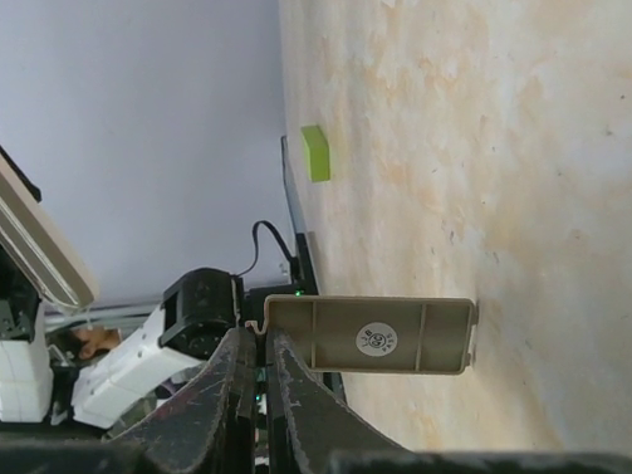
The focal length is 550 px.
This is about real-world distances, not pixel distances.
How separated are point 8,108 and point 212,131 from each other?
10.75 inches

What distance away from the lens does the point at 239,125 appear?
2.515 ft

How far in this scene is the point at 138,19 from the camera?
0.663m

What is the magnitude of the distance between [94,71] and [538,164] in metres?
0.697

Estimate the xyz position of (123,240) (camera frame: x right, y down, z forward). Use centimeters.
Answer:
(-30.9, 0.6, 85.0)

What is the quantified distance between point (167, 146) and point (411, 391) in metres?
0.630

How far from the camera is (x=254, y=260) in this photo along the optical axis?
91.2cm

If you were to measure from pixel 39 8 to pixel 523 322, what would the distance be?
2.300 ft

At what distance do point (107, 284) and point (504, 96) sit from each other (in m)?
0.879

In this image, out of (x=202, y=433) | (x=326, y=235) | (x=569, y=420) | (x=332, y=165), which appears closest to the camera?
(x=202, y=433)

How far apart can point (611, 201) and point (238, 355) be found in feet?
0.246

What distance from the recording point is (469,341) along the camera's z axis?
0.488 ft

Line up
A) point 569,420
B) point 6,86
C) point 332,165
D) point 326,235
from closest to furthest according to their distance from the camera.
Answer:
point 569,420, point 332,165, point 326,235, point 6,86

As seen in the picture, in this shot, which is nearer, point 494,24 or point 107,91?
point 494,24

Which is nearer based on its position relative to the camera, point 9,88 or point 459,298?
point 459,298

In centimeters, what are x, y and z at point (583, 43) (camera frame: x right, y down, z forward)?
(4.3, -3.1, 9.2)

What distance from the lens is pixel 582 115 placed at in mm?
94

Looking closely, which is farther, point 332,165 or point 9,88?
point 9,88

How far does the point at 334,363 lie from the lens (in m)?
0.151

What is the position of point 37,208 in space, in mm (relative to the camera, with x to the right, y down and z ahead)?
(-142, -15, 267)

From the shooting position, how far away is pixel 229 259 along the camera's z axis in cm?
90.6

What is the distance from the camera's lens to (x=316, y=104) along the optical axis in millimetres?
417

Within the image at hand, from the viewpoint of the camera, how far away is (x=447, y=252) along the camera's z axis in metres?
0.164
